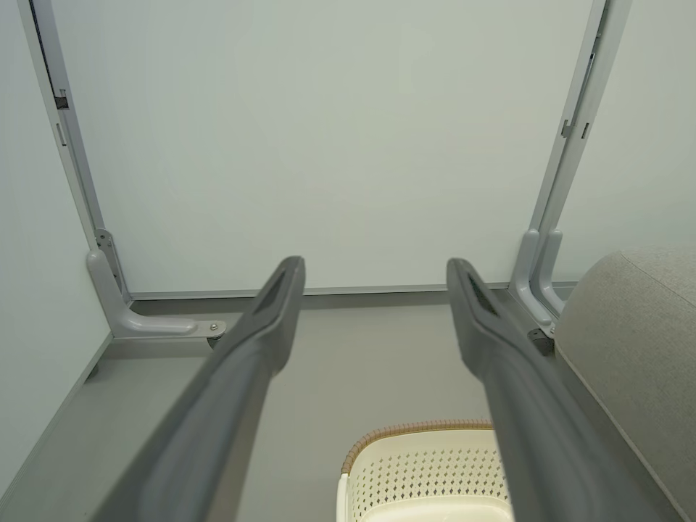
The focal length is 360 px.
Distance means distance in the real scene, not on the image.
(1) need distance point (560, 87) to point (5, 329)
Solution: 1.001 meters
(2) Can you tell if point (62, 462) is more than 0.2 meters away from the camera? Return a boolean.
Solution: true
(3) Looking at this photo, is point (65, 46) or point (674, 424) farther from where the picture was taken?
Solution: point (65, 46)
